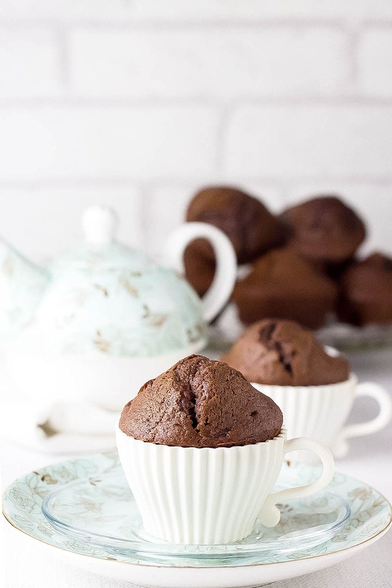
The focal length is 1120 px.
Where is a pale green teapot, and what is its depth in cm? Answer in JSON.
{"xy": [109, 312], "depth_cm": 70.6}
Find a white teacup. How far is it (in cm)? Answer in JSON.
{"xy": [213, 487], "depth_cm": 51.7}
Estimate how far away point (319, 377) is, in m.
0.67
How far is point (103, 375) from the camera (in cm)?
70.7
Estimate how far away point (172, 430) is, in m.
0.52
